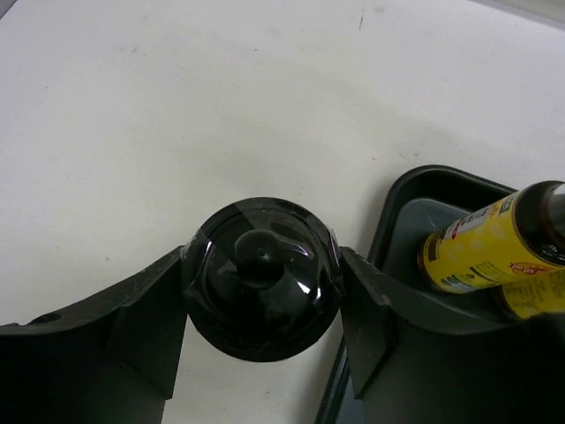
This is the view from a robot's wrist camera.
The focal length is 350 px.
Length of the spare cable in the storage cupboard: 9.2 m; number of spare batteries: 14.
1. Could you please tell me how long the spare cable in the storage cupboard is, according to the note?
The spare cable is 9.2 m long.
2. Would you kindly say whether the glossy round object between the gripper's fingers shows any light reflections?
Yes, bright reflections
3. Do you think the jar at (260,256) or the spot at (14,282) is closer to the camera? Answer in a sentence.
Looking at the jar at (260,256) and the spot at (14,282), the camera sits closer to the jar at (260,256).
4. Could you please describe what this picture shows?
A black gripper is around a glossy, dark round object with a knob-like top above a pale surface, next to a dark tray holding yellow-labelled containers.
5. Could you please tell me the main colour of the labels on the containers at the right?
Yellow
